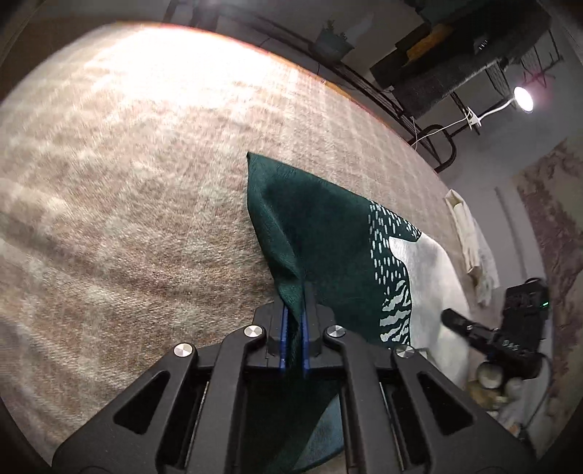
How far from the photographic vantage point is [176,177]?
126 mm

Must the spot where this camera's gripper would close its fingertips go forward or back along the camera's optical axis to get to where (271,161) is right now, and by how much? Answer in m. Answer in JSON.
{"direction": "forward", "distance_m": 0.022}

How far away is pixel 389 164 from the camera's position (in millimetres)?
294

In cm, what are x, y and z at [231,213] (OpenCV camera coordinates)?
(-3.7, -1.1, 13.6)

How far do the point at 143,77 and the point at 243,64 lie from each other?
0.128m

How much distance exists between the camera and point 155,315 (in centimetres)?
9.2

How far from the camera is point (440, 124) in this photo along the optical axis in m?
1.119

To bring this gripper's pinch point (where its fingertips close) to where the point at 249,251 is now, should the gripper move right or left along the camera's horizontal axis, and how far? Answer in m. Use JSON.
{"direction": "left", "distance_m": 0.024}

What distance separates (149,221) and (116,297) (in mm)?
47

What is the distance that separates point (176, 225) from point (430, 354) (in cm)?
24.4

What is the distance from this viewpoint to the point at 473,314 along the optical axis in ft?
1.016

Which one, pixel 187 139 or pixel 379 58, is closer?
pixel 187 139

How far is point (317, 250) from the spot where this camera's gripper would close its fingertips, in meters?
0.033

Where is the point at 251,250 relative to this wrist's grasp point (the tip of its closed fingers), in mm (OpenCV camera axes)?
(-24, -24, 2)

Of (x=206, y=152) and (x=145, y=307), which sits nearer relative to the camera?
(x=145, y=307)

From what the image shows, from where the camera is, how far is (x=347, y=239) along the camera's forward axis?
15.7cm

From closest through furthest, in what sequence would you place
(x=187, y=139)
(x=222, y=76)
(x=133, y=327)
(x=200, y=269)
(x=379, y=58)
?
1. (x=133, y=327)
2. (x=200, y=269)
3. (x=187, y=139)
4. (x=222, y=76)
5. (x=379, y=58)

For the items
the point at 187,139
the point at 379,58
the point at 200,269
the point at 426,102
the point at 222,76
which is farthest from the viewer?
the point at 379,58

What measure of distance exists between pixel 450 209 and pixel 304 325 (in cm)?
48.8

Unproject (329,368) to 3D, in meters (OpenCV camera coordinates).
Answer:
(0.012, 0.045, 0.063)

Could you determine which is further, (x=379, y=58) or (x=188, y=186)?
(x=379, y=58)

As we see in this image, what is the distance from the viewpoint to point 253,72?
22.1cm

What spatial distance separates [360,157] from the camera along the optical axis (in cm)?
25.2

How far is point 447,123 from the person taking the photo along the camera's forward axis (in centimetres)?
109.0

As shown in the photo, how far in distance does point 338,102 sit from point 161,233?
310mm

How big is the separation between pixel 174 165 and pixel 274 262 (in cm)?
9.0

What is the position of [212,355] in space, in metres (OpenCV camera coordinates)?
(-0.028, 0.043, 0.067)
